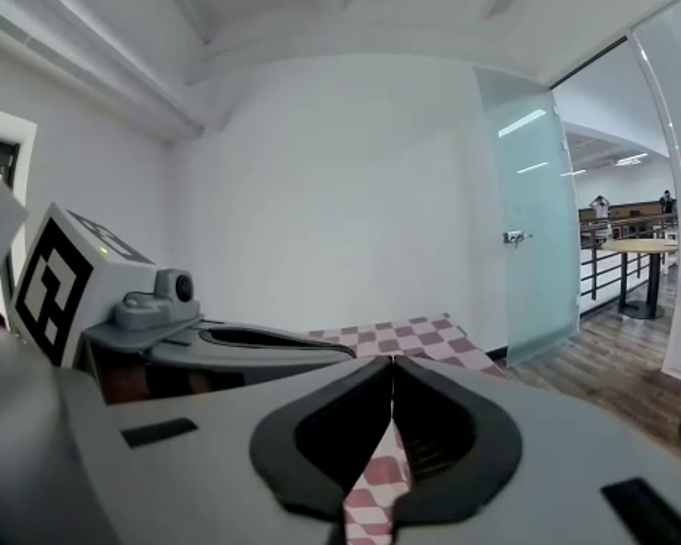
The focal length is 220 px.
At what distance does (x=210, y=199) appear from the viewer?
1.42 meters

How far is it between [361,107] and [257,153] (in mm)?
755

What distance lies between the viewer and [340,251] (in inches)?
55.64

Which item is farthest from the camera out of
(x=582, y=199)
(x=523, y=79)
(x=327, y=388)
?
(x=582, y=199)

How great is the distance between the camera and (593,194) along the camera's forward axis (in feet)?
4.91

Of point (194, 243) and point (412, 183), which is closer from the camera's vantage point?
point (412, 183)

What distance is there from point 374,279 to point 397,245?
0.27 metres

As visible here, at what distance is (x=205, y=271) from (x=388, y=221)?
4.260 ft

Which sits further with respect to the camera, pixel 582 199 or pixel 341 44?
pixel 582 199

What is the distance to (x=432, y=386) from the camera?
77 mm

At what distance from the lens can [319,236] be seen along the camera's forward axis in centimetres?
140.7

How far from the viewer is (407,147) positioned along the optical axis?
1.26 m

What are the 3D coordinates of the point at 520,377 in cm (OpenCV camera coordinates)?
(125.6, 82.2, 122.3)

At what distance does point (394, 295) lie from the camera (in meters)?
1.44

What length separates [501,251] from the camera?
1314 mm

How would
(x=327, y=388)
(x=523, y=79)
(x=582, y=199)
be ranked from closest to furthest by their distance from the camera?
(x=327, y=388) < (x=523, y=79) < (x=582, y=199)

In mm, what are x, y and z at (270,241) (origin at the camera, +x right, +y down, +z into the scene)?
(-456, -196, 1436)

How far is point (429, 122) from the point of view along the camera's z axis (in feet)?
3.98

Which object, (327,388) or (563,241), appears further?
(563,241)

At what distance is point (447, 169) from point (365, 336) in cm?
120.6

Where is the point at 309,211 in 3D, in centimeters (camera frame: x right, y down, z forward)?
(-20.2, -37.9, 138.5)

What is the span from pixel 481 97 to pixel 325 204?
139.8 centimetres

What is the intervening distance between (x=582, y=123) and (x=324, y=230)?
2.93 metres
